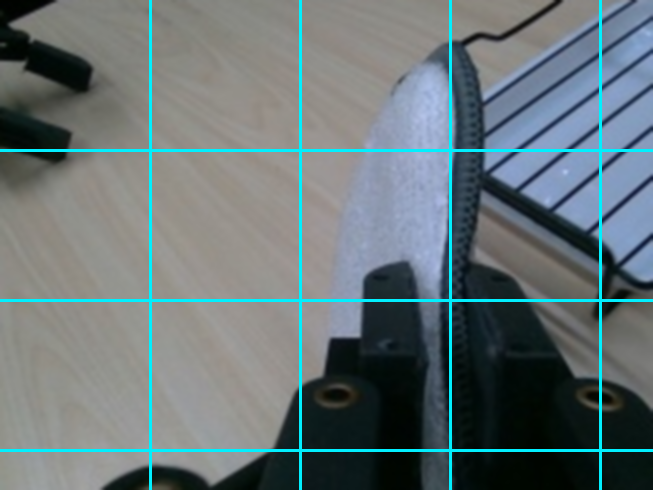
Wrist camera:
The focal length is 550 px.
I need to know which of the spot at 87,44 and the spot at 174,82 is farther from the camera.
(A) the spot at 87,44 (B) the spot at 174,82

A

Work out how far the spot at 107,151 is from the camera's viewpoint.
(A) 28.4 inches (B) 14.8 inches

B

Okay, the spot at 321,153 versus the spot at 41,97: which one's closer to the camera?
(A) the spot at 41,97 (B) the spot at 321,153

B

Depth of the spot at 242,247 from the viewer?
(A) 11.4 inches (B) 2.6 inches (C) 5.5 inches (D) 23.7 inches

A

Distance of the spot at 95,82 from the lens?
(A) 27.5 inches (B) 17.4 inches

B

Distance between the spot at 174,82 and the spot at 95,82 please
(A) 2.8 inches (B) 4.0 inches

A

